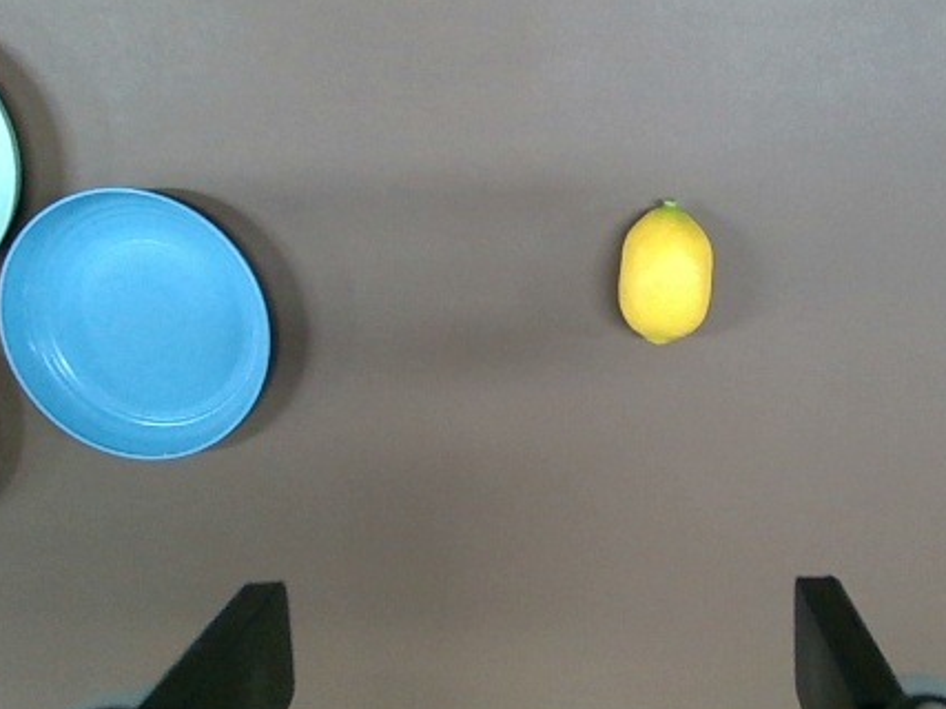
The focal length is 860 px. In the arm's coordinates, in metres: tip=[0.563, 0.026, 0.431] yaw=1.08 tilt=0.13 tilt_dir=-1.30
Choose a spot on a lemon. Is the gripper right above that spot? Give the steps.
Lemon: pixel (667, 253)
Where the gripper would land: (632, 251)
Error right in the picture ≈ 0.022 m
Error up in the picture ≈ 0.001 m
Picture right, in the arm's axes = (cos(yaw), sin(yaw)) = (cos(1.08), sin(1.08)) = (0.471, 0.882)
Picture up, in the arm's axes = (-sin(yaw), cos(yaw)) = (-0.882, 0.471)
Move = error right × picture right + error up × picture up = 0.022 × (0.471, 0.882) + 0.001 × (-0.882, 0.471) = (0.009, 0.020) m
Goal = tip + move = (0.563, 0.026) + (0.009, 0.020) = (0.572, 0.046) m
Distance to move = √(0.009² + 0.020²) = 0.022 m
Lined up (within 0.02 m)? 0.022 ≥ 0.02, so no
